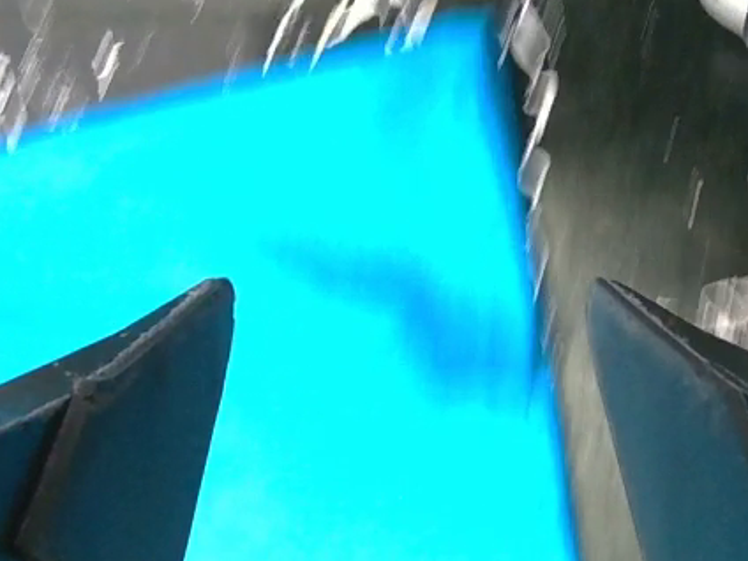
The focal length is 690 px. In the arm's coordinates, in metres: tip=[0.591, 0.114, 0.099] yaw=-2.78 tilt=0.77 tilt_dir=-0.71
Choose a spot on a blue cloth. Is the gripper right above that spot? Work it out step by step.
Blue cloth: at (383, 473)
Going straight down, the gripper lands at: (514, 219)
Error right in the image ≈ -0.052 m
Error up in the image ≈ -0.106 m
Image right, in the arm's axes = (cos(yaw), sin(yaw)) = (cos(-2.78), sin(-2.78)) = (-0.935, -0.354)
Image up, in the arm's axes = (-sin(yaw), cos(yaw)) = (0.354, -0.935)
Move = error right × image right + error up × image up = -0.052 × (-0.935, -0.354) + (-0.106) × (0.354, -0.935) = (0.011, 0.118) m
Goal = tip + move = (0.591, 0.114) + (0.011, 0.118) = (0.602, 0.232) m
Distance to move = √(0.011² + 0.118²) = 0.119 m
Lined up (within 0.02 m)? 0.119 ≥ 0.02, so no
